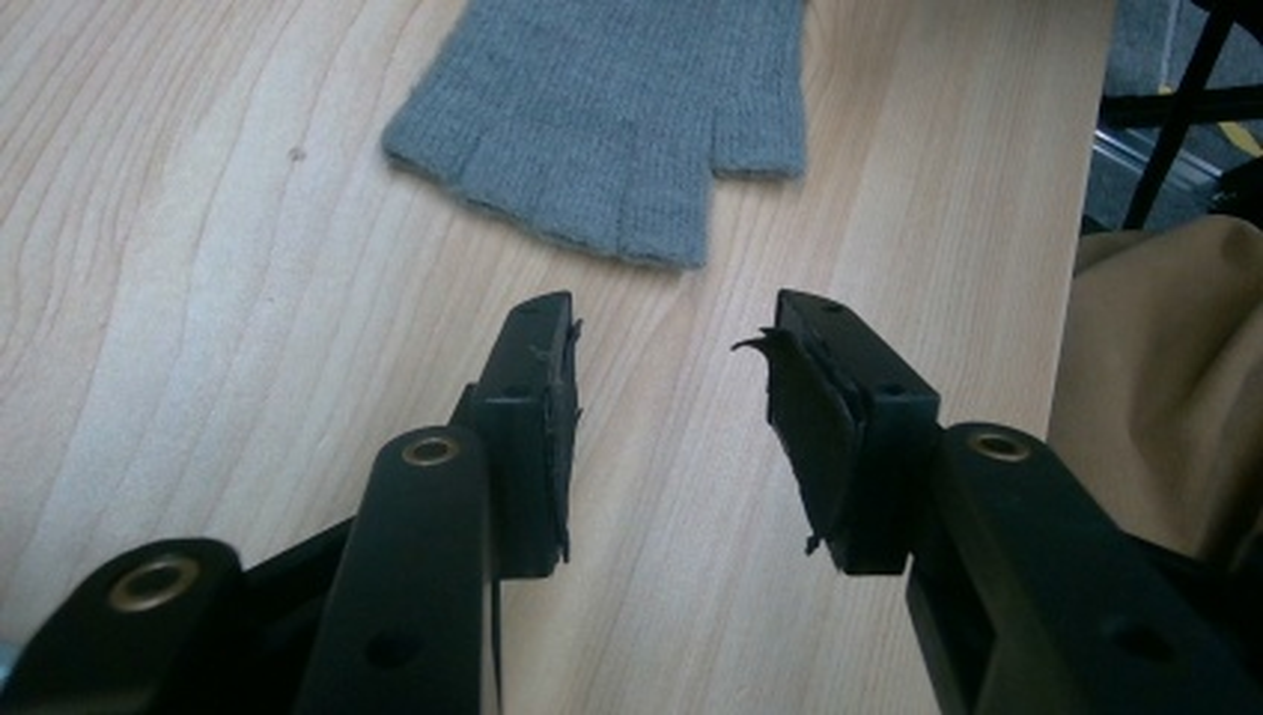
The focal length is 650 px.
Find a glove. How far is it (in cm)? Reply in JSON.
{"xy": [582, 108], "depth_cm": 18.7}
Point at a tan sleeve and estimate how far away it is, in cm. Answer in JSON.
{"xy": [1154, 430], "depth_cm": 21.7}
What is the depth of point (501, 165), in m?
0.178
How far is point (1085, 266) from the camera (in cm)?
25.6
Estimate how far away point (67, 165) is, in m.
0.160
